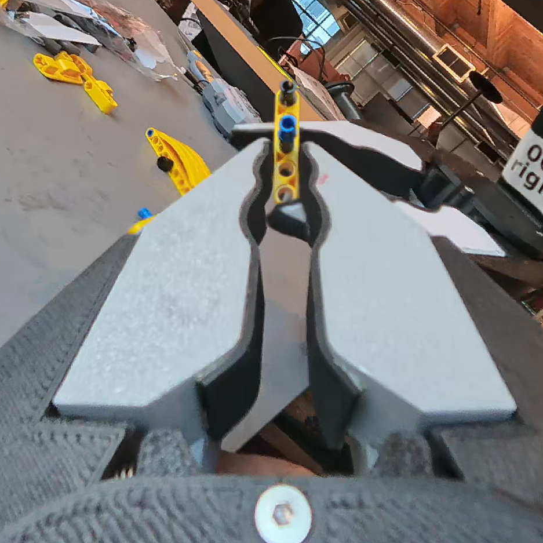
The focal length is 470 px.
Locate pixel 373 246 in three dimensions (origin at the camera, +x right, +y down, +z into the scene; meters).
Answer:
(0.020, -0.006, 0.092)

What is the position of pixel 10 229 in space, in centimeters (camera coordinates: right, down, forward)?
(-8.4, -1.6, 15.4)

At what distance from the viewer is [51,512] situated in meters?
0.057

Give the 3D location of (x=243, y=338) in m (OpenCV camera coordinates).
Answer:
(-0.004, 0.009, 0.077)

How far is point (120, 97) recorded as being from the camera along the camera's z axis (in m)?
0.316

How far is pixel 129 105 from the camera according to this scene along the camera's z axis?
1.053 ft

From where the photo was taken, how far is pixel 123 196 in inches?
8.91

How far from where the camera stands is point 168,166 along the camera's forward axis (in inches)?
11.21

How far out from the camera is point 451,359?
2.89 inches

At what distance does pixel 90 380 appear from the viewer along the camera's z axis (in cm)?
7.3

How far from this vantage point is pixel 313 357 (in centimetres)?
8.2

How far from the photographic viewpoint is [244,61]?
0.757 metres

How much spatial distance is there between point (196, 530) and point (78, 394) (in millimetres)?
27
